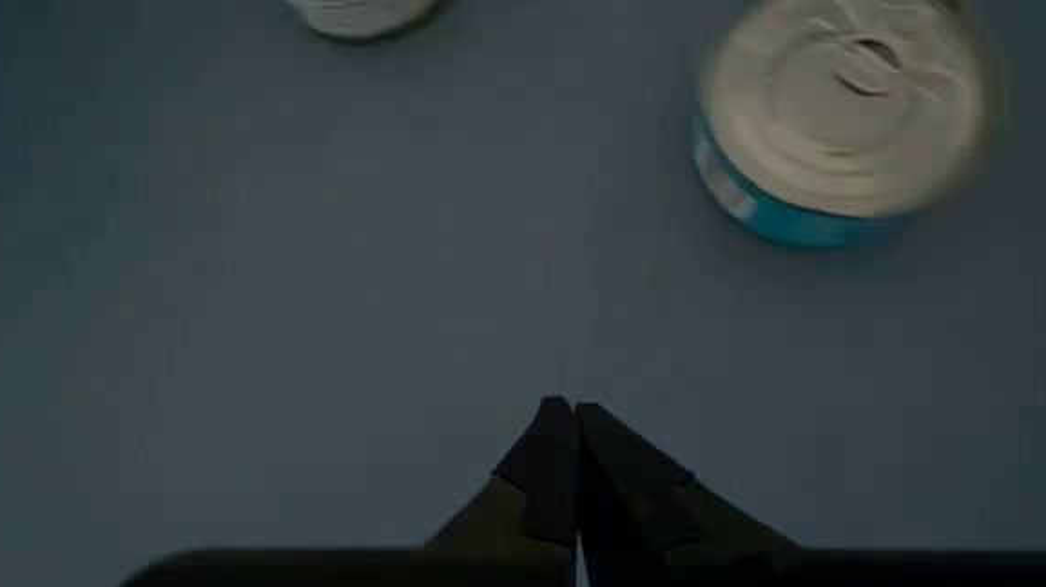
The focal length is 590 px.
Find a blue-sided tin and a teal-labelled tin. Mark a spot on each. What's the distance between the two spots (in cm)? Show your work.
Blue-sided tin: pixel (849, 84), depth ≈ 18.2 cm
Teal-labelled tin: pixel (798, 227), depth ≈ 18.5 cm
Gap in the image plane ≈ 4.7 cm
Depth gap = 18.5 - 18.2 = 0.3 cm
Distance = √(gap in the image plane² + depth gap²) = √(4.7² + 0.3²) = 4.7 cm
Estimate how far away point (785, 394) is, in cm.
19.5
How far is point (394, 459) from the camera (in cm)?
20.7
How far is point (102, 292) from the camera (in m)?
0.235
